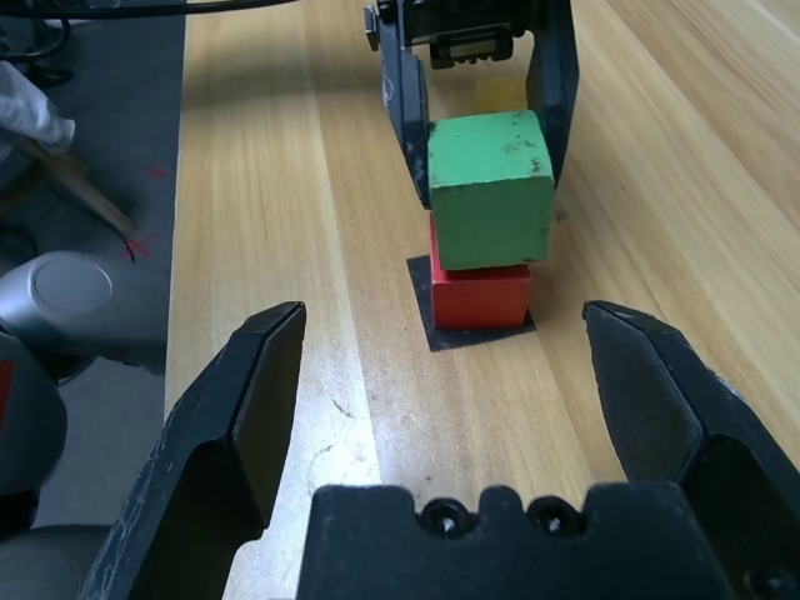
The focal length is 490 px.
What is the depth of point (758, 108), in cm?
27.9
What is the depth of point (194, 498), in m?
0.07
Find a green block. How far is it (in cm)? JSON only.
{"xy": [490, 169], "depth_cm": 16.1}
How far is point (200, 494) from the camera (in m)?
0.08
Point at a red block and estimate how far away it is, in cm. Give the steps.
Location: (476, 299)
Endpoints: (431, 271), (529, 271)
Span in the image = 529 - 431 = 98 px
True span ≈ 3.8 cm
Depth = focal length × true span / span in the image = 490 × 3.8 / 98 = 19.0 cm
